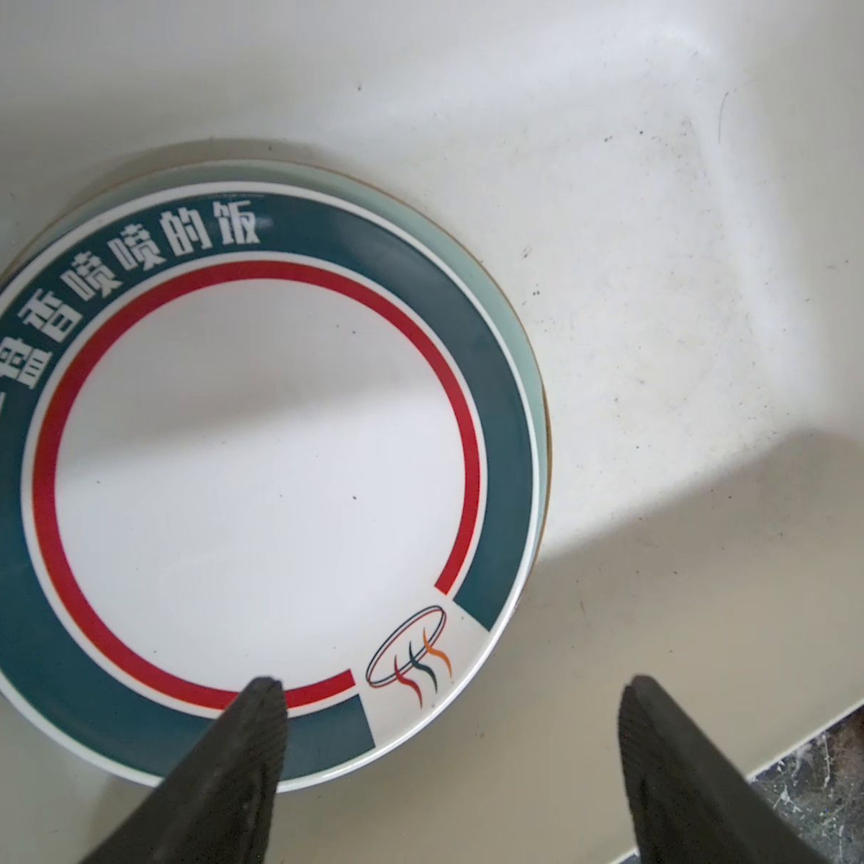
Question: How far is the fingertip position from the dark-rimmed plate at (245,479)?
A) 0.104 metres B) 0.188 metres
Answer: A)

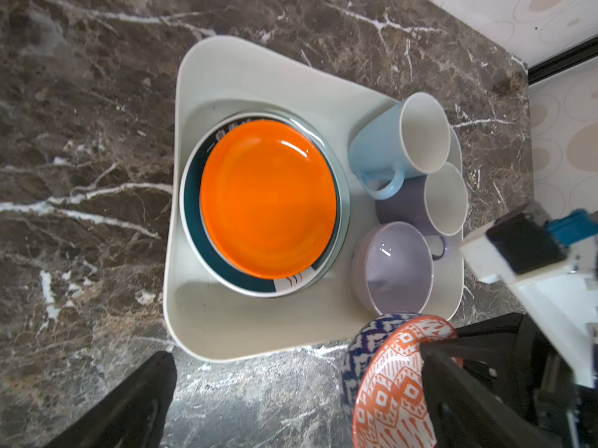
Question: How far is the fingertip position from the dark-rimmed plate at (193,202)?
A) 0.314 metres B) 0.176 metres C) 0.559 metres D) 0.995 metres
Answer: B)

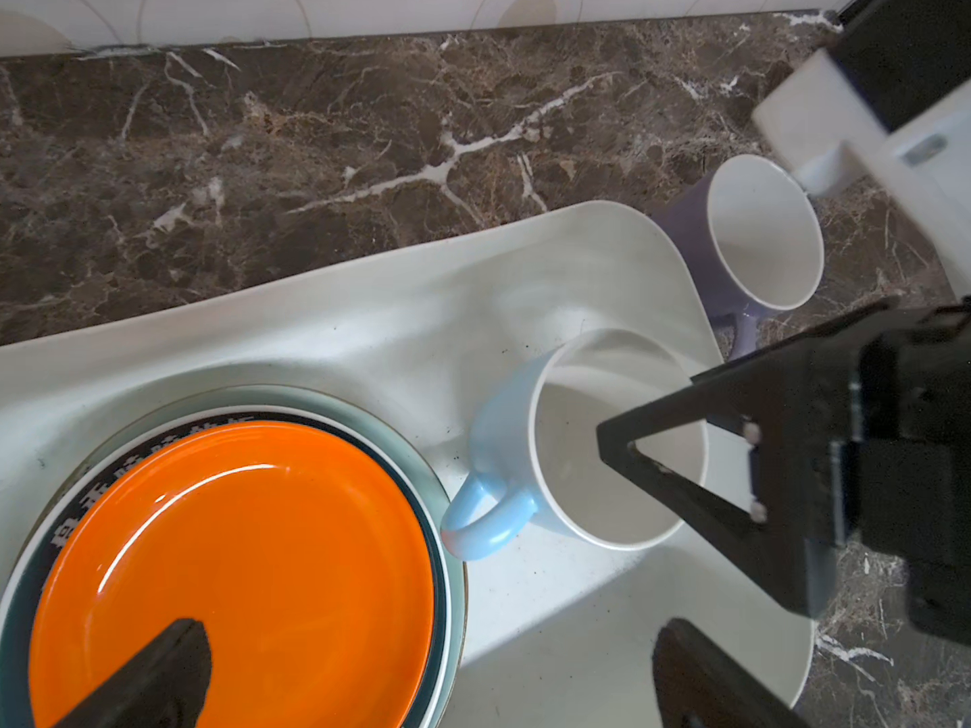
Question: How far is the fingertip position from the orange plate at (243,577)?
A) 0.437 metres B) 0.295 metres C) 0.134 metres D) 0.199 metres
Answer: C)

